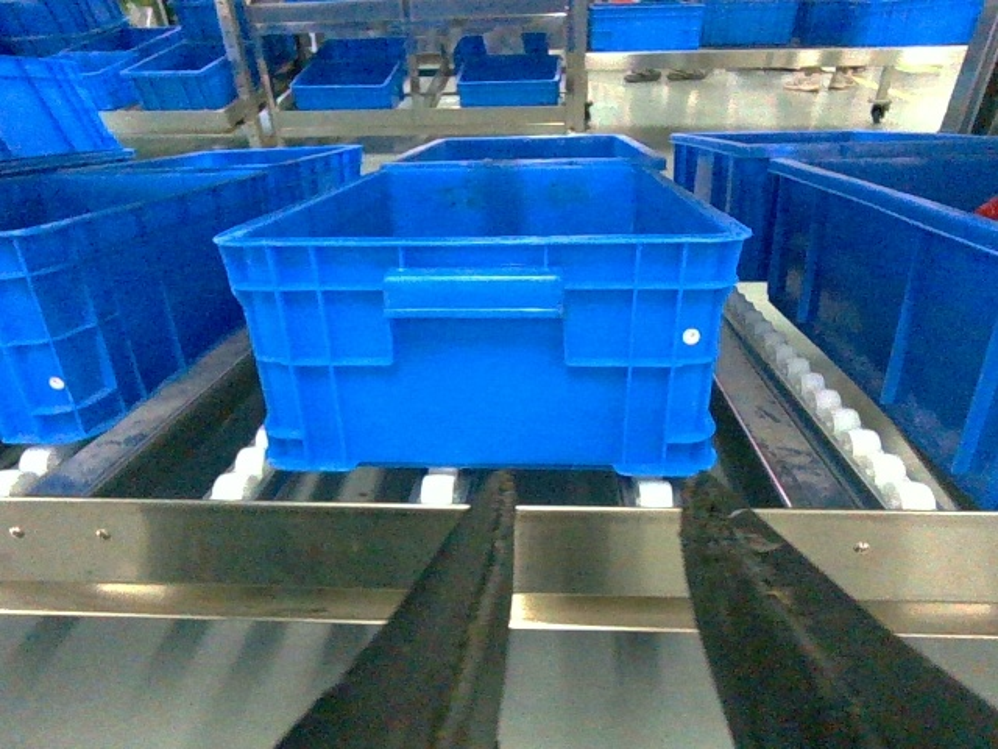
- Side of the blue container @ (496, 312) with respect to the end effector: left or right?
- left
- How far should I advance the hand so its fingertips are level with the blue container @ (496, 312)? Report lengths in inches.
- about 10.0 inches
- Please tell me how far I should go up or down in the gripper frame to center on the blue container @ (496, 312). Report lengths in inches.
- 2.8 inches down
